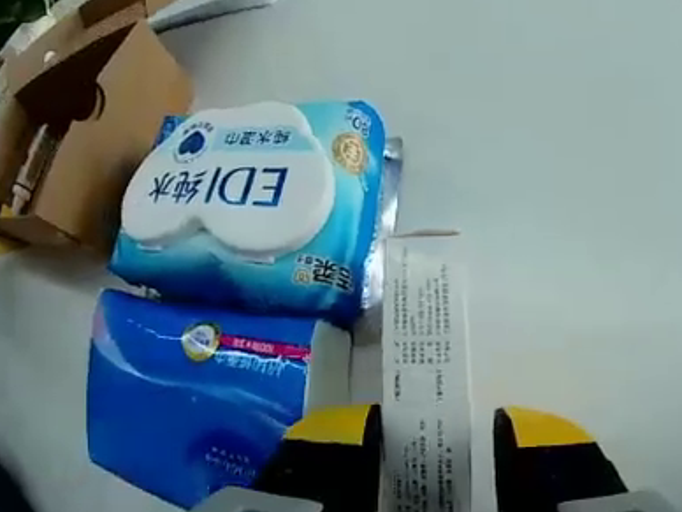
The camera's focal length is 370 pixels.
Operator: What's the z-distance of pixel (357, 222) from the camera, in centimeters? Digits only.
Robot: 15.3
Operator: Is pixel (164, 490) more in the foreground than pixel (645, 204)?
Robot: yes
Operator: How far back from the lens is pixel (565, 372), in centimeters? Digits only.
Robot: 14.9
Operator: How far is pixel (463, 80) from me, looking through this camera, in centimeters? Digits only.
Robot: 21.8
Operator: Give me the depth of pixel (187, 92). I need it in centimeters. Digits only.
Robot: 26.8
